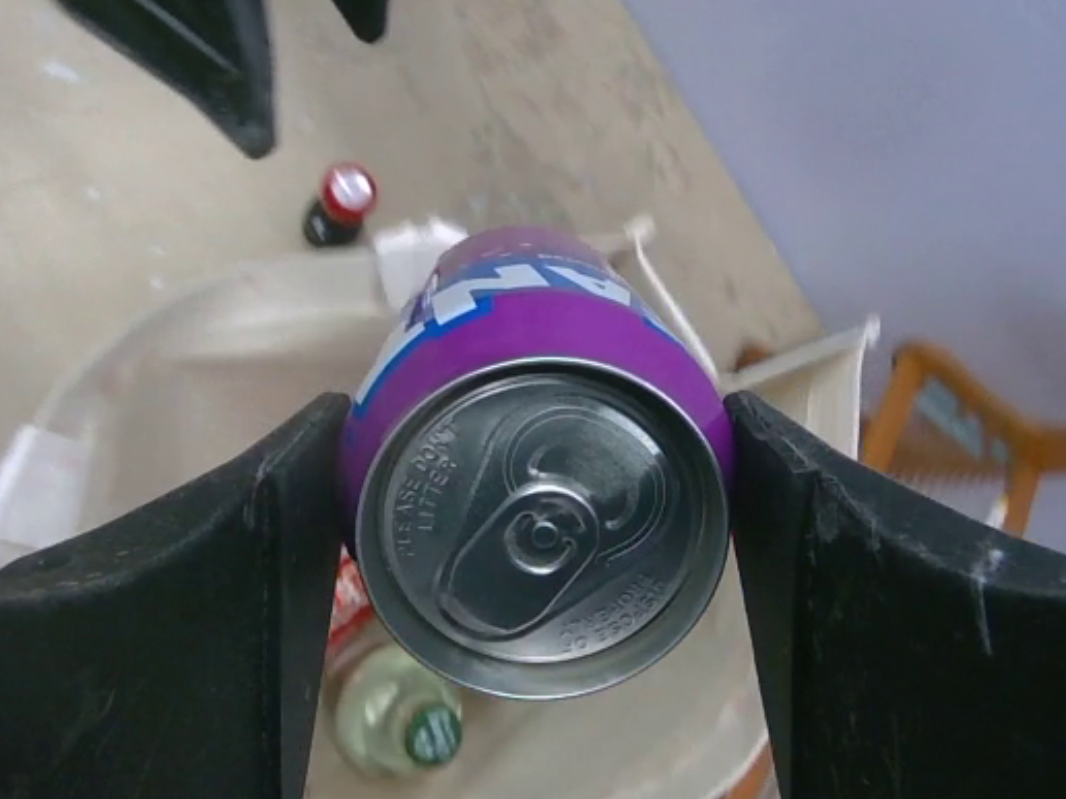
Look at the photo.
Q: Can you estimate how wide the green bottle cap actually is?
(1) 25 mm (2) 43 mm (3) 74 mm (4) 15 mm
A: 1
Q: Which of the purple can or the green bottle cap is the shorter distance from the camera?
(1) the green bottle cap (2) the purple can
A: 2
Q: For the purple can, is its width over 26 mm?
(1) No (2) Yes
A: 2
